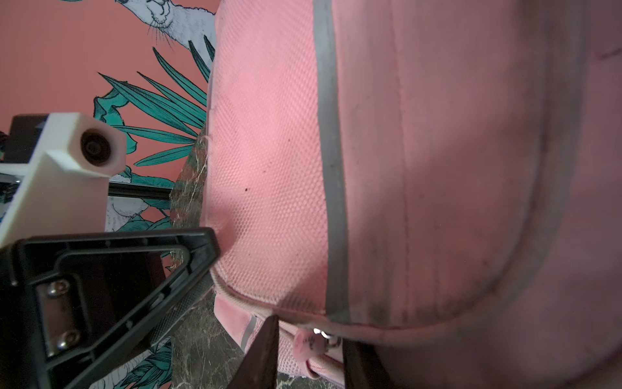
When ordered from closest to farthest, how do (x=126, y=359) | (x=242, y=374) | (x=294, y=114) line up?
(x=242, y=374), (x=294, y=114), (x=126, y=359)

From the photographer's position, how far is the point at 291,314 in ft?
0.291

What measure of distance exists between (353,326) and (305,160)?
5.7 cm

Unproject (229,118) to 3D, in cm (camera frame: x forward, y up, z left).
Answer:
(12.5, 4.5, 4.6)

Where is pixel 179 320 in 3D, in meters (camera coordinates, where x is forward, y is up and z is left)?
(0.136, -0.069, 0.081)

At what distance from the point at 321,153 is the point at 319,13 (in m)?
0.044

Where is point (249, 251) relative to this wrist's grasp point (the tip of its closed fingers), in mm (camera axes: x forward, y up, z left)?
(13, 28, 28)

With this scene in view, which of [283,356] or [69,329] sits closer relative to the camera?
[69,329]

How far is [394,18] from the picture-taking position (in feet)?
0.193

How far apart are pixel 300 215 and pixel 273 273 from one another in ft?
0.094

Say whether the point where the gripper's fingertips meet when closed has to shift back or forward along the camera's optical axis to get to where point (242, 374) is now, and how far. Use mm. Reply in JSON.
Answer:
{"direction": "back", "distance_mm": 31}

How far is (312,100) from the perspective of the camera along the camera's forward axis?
0.080 m

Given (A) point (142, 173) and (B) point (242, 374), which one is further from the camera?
(A) point (142, 173)

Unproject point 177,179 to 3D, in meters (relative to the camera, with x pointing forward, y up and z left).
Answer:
(0.657, 0.062, 0.396)

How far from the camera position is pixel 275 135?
95 millimetres

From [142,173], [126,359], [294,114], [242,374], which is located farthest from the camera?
[142,173]

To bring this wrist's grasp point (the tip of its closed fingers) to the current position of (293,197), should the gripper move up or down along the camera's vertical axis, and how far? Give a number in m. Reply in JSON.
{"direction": "up", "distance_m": 0.052}

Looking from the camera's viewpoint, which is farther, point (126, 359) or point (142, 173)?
point (142, 173)

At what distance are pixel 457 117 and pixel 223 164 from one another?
0.371ft

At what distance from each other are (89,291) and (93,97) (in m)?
0.524

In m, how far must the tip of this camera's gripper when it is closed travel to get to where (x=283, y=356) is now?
0.052

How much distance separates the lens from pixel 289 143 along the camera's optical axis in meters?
0.090

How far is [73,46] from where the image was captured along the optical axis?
14.12 inches

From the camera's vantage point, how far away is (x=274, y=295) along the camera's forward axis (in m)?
0.096

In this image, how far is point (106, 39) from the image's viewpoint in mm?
362

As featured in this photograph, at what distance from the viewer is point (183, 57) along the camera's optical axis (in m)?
0.413
